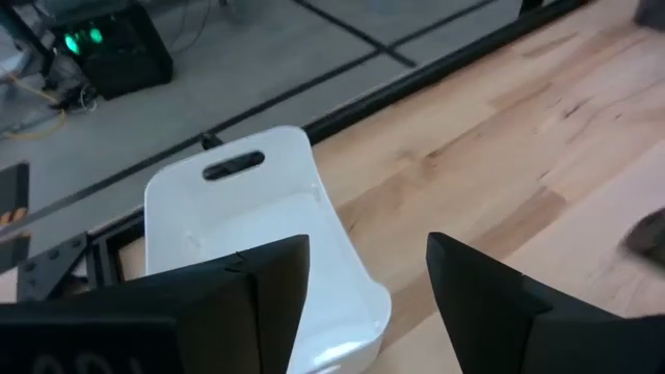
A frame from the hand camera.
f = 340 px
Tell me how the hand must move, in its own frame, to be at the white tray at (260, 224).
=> Left: 0.086 meters; down: 0.092 meters; forward: 0.207 meters.
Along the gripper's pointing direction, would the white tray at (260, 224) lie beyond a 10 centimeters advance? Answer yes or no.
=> Yes.
